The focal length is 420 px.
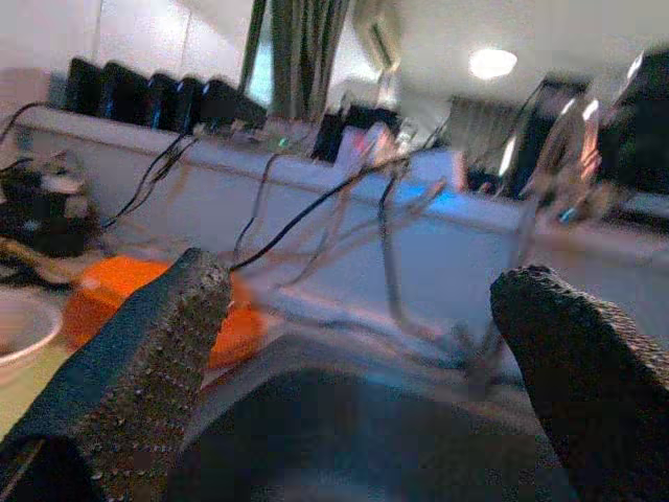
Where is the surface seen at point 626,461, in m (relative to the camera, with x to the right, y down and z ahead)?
(0.044, 0.032, 0.063)

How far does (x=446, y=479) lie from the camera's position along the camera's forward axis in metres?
0.470

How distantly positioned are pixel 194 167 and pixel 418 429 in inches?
19.02

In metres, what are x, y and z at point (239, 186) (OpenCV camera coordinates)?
(-0.138, -0.091, 0.618)

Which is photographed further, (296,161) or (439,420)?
(296,161)

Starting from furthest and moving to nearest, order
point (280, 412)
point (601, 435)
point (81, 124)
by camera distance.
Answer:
point (81, 124)
point (280, 412)
point (601, 435)

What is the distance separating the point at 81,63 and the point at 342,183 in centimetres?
56.7

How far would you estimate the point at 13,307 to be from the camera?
32.2cm

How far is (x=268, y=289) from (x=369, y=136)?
0.870 ft

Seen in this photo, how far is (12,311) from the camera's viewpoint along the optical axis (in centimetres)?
32.0

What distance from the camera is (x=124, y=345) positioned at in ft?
0.206

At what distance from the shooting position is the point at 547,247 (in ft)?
1.642

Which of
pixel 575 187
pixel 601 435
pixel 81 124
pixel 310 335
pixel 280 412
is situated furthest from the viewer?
pixel 81 124

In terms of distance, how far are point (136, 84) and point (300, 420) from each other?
65.1cm

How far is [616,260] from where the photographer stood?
0.484 meters

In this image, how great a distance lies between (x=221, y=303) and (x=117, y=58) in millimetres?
999

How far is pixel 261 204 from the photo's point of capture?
608 mm

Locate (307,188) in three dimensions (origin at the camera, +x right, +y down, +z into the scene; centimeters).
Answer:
(-3.6, -8.3, 58.3)

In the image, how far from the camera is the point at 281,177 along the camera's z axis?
590mm

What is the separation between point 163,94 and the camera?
28.45 inches

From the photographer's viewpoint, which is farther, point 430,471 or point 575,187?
point 430,471

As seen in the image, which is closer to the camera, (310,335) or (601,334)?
(601,334)

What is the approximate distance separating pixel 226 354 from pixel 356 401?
166 millimetres
